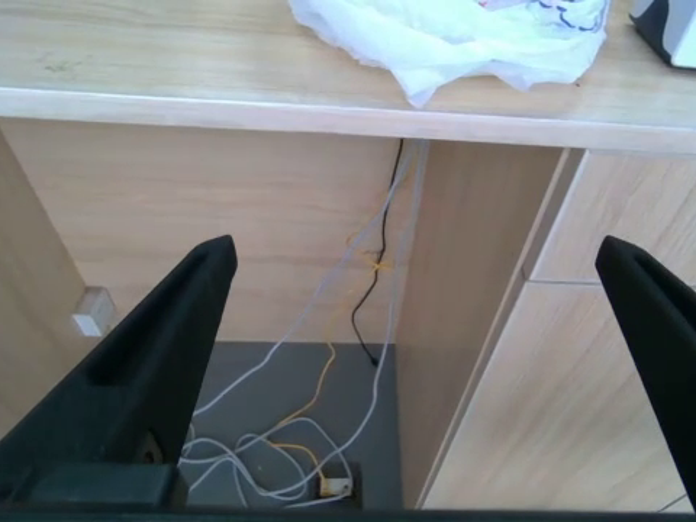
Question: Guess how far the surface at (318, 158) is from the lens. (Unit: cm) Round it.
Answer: ~87 cm

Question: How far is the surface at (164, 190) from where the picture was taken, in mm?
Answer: ~943 mm

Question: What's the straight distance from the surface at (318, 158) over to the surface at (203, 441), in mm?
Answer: ~696 mm

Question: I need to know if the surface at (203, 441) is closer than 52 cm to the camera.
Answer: no

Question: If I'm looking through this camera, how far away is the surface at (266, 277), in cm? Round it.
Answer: ~110 cm

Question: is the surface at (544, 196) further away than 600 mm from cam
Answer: no

